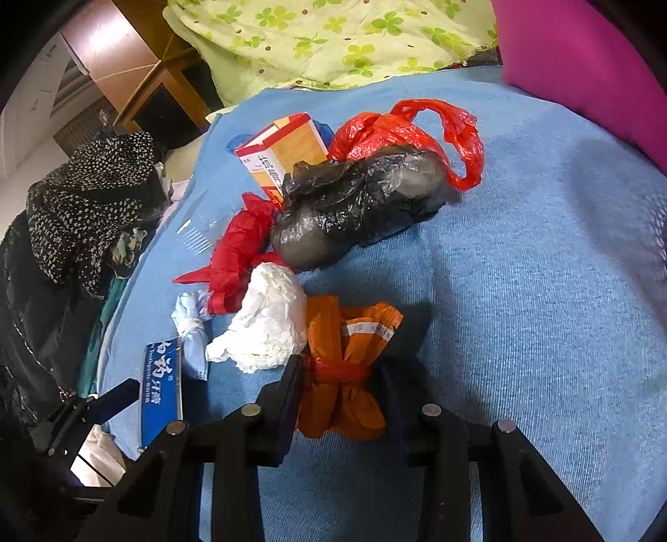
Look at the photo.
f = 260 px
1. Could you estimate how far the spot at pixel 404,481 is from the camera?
3.5 in.
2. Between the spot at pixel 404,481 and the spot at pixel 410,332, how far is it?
2.9 in.
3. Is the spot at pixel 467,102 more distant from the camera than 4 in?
Yes.
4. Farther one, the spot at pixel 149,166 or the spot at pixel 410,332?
The spot at pixel 149,166.
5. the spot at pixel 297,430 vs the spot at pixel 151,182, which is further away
The spot at pixel 151,182.
